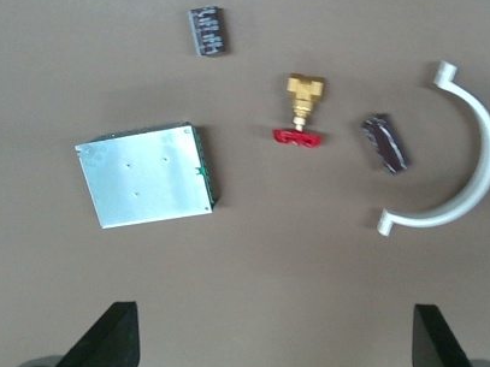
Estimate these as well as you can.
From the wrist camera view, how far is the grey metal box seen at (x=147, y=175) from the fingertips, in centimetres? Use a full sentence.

The grey metal box seen at (x=147, y=175) is located 37.3 cm from the end effector's fingertips.

